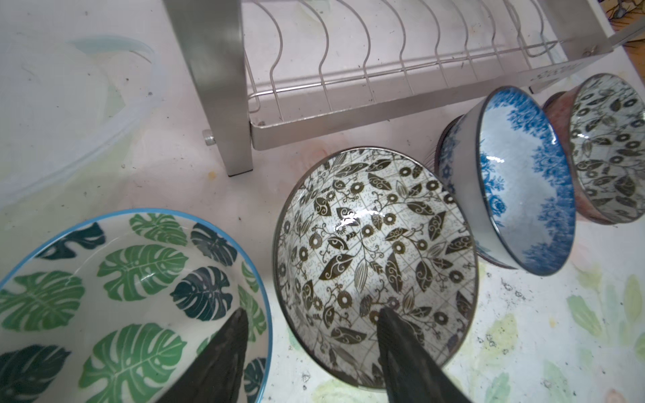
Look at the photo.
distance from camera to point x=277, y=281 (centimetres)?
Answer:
10.7cm
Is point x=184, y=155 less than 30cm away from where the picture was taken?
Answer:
yes
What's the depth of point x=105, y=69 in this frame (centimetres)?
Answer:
17.6cm
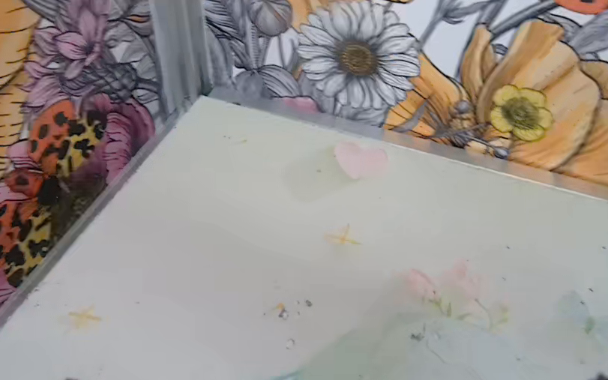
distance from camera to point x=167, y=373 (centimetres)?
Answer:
35.4cm
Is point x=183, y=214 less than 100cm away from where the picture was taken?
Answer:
yes
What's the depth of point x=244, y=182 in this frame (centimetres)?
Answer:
46.8cm
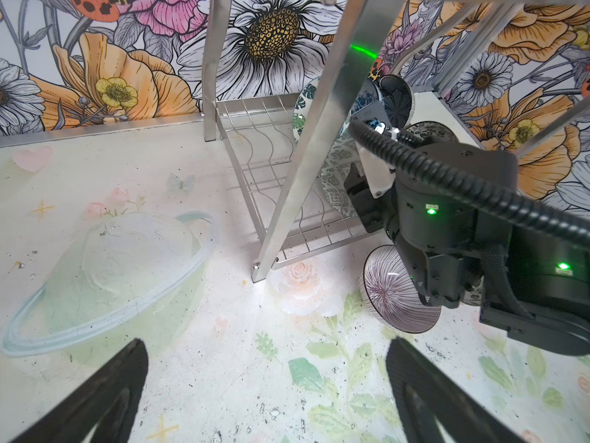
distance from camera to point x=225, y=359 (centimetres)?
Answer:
31.1cm
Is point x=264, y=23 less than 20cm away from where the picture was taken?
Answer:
no
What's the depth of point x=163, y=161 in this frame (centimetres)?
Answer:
40.7cm
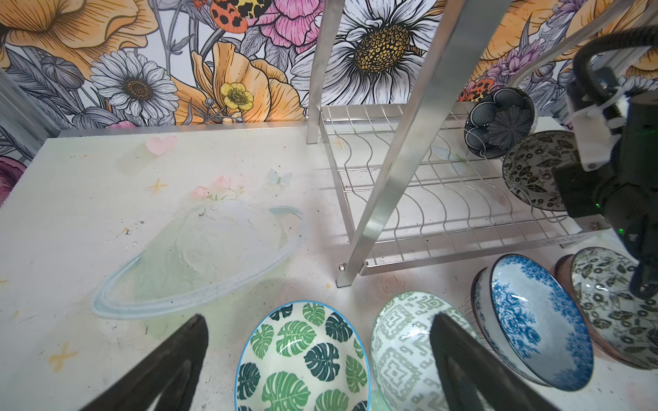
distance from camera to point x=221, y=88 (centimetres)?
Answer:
44.2cm
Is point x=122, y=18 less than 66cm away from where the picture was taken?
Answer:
yes
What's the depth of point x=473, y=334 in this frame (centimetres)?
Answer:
24.1cm
